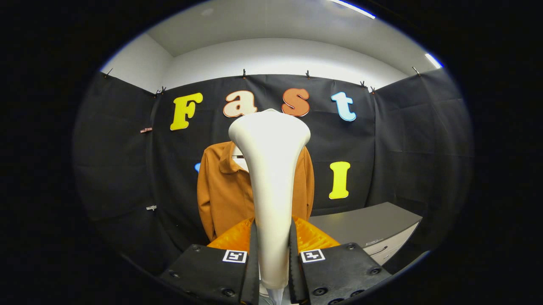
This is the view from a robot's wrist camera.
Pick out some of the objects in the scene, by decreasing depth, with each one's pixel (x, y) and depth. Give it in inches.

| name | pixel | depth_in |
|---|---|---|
| yellow letter | [340, 169] | 35.2 |
| blue letter | [342, 101] | 34.4 |
| orange letter | [296, 105] | 34.1 |
| orange letter | [240, 102] | 33.2 |
| yellow letter | [182, 108] | 31.1 |
| brown jacket | [225, 198] | 17.4 |

